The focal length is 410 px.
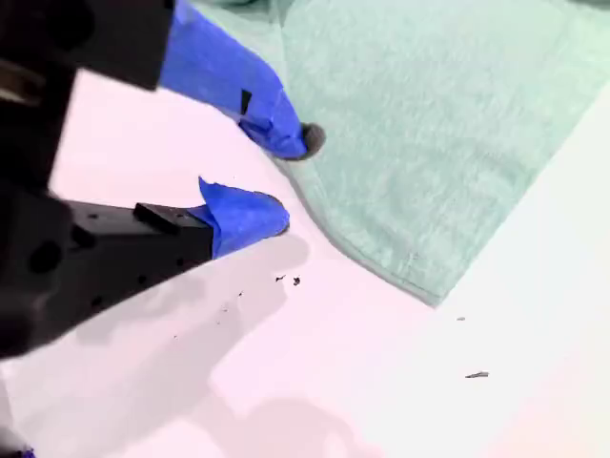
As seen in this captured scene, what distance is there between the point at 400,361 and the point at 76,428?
126mm

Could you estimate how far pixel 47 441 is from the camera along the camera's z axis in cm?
15.8

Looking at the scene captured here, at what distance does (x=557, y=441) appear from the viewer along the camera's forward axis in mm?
148

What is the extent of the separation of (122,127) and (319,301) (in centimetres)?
13.4

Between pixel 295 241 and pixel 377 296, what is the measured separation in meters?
0.04

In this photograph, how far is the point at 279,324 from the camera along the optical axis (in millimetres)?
167

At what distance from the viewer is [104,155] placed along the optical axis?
0.20 m

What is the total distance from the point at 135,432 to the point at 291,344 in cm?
6.6

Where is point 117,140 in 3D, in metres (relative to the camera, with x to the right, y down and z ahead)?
(-0.100, -0.042, 0.200)

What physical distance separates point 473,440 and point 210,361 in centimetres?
10.2

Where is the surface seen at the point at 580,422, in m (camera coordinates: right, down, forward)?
(0.091, 0.079, 0.150)

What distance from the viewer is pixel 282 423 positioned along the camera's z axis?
0.15 metres

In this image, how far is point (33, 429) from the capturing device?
16.0 cm

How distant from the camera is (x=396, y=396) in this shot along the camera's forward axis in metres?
0.16

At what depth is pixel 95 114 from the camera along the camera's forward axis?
206 millimetres

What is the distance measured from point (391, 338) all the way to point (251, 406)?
61mm

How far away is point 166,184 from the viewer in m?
0.19

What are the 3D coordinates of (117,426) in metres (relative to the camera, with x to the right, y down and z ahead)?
(-0.078, 0.085, 0.159)
